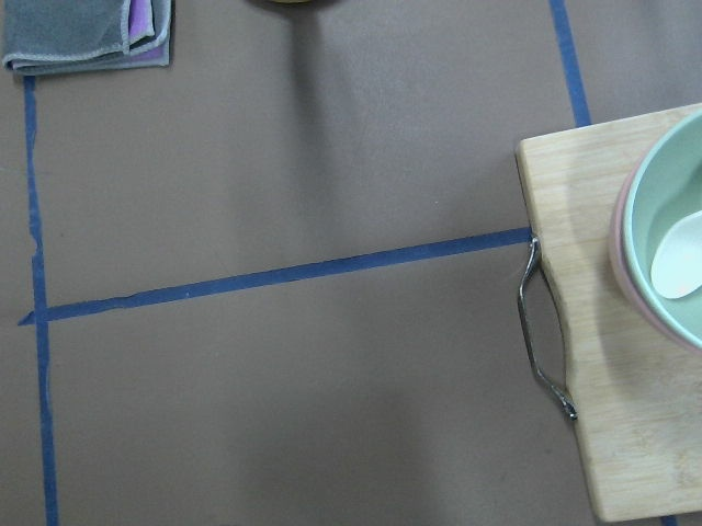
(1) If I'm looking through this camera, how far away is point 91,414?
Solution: 360 millimetres
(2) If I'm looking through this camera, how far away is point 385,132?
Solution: 359 millimetres
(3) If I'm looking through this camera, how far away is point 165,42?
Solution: 383 millimetres
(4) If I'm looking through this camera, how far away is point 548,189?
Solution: 325 millimetres
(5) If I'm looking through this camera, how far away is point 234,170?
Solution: 370 millimetres
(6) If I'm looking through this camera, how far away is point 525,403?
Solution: 326 millimetres
